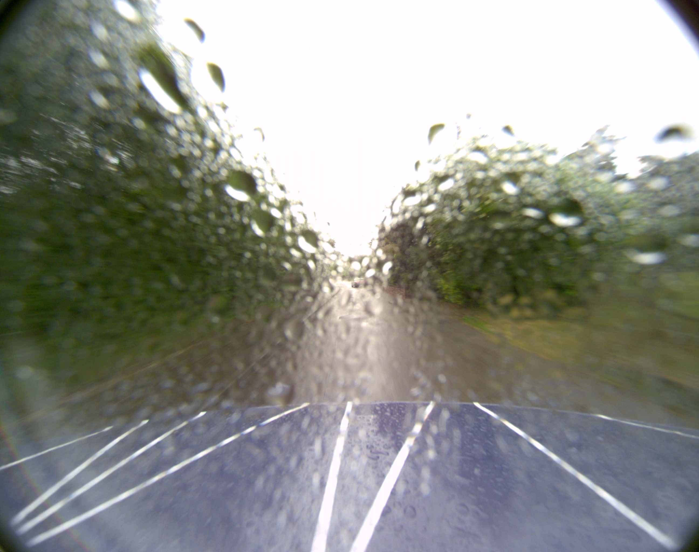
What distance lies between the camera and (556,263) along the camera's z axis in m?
5.71

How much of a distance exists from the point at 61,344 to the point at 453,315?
9.64m

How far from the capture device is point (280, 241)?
10.2 metres

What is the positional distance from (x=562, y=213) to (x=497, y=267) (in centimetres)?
201

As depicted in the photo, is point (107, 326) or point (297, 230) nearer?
point (107, 326)

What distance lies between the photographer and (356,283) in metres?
38.5

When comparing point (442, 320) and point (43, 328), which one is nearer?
point (43, 328)

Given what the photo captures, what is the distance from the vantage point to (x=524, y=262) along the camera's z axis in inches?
269

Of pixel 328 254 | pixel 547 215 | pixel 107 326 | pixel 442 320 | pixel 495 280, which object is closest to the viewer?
pixel 107 326

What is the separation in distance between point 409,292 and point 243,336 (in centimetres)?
1079

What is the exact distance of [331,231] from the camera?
2005 cm

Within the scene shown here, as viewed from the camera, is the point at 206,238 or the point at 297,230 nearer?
the point at 206,238

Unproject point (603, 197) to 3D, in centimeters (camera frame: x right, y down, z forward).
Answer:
(623, -200, 606)

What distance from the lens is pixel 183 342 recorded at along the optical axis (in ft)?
16.7

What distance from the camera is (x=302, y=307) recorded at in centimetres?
1331

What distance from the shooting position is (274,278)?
11349 millimetres

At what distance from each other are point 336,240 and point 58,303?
19.1m

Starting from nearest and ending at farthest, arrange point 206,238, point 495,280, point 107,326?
point 107,326
point 206,238
point 495,280

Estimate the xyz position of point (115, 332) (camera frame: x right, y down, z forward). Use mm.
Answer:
(-3824, 872, 3985)

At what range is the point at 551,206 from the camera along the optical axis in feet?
19.9

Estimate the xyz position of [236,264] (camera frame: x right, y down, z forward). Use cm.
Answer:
(-348, -44, 746)

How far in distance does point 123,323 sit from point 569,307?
422 inches

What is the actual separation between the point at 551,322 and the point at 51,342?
941 centimetres
